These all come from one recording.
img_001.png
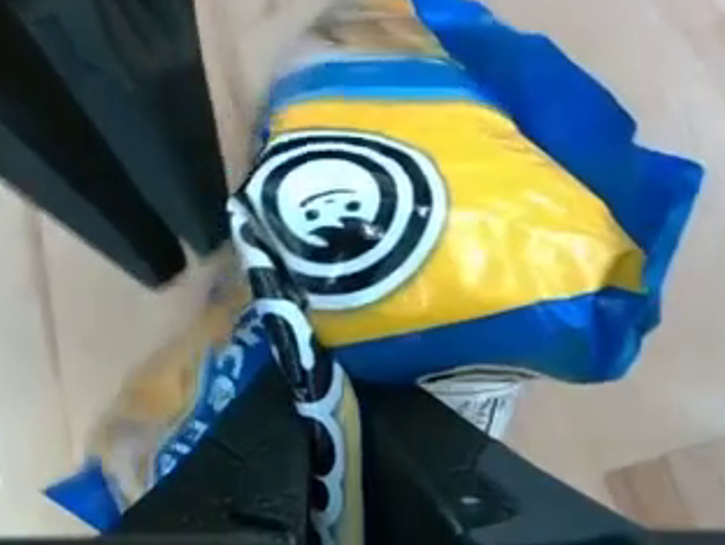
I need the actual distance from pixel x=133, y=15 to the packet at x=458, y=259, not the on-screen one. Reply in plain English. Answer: Pixel x=133, y=15 and the packet at x=458, y=259 sit about 73 mm from each other.
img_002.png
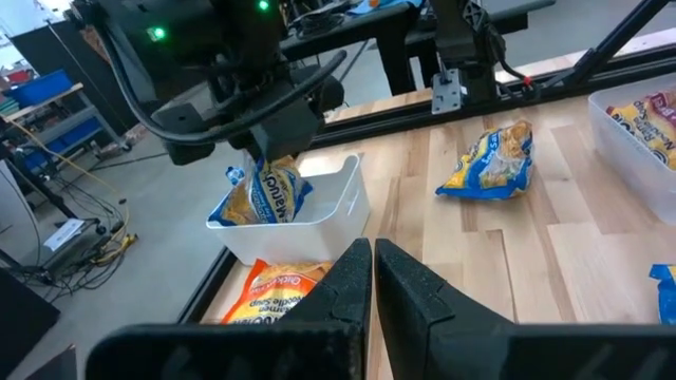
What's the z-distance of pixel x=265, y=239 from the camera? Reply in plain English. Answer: The camera sees pixel x=265, y=239 at a depth of 410 mm.
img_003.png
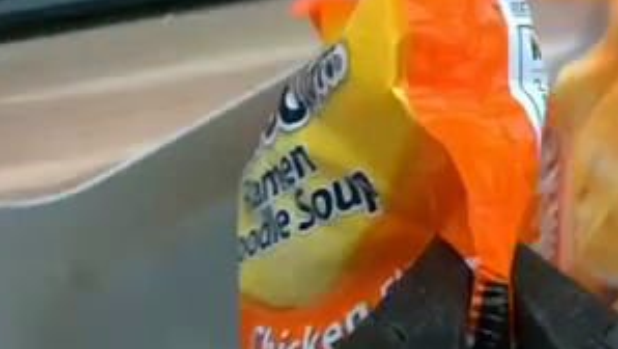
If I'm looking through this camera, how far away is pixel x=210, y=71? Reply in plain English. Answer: The depth of pixel x=210, y=71 is 271 mm.
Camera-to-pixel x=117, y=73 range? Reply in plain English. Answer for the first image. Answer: The image puts pixel x=117, y=73 at a depth of 121 mm.
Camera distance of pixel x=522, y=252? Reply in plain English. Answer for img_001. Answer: The distance between the lens and pixel x=522, y=252 is 91 mm.
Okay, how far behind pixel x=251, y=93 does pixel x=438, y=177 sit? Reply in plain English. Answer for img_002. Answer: From the camera, pixel x=438, y=177 is more distant than pixel x=251, y=93 by 198 mm.
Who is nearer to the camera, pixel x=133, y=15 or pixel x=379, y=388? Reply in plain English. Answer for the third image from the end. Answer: Measured from the camera, the closer of pixel x=133, y=15 and pixel x=379, y=388 is pixel x=379, y=388.
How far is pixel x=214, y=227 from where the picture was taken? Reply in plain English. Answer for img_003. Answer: The z-distance from the camera to pixel x=214, y=227 is 244 mm.
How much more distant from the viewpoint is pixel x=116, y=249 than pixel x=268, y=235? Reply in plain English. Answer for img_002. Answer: From the viewpoint, pixel x=116, y=249 is farther than pixel x=268, y=235 by approximately 2120 mm.
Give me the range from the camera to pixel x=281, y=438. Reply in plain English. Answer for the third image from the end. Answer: The depth of pixel x=281, y=438 is 75 mm.
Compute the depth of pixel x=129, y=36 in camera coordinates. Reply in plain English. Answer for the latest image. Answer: Along the camera's viewing axis, pixel x=129, y=36 is 278 mm out.
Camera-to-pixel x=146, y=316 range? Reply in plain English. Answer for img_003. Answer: The camera is separated from pixel x=146, y=316 by 239 mm.
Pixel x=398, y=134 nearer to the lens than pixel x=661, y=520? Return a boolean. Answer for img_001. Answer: True
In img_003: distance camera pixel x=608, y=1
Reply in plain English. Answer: The camera's distance to pixel x=608, y=1 comes out to 147 mm.
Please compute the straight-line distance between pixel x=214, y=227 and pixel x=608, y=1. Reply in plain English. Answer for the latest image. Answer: A string stretched from pixel x=214, y=227 to pixel x=608, y=1 would measure 153 mm.
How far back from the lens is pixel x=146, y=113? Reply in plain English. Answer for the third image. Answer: Measured from the camera, pixel x=146, y=113 is 268 mm away.
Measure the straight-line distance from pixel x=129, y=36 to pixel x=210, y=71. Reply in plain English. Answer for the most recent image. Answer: The direct distance between pixel x=129, y=36 and pixel x=210, y=71 works out to 36 mm.
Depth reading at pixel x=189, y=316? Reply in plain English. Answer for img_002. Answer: Along the camera's viewing axis, pixel x=189, y=316 is 418 mm out.
